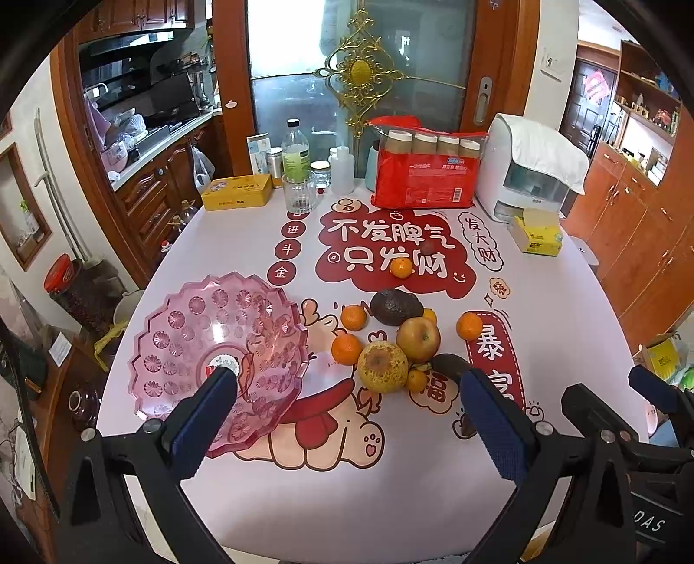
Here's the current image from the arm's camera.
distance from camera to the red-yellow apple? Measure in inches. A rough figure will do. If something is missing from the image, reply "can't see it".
14 inches
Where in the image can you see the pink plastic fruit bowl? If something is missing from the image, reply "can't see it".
x=208, y=338
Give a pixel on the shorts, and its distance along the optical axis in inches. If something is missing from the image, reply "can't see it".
can't see it
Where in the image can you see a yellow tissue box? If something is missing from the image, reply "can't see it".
x=535, y=234
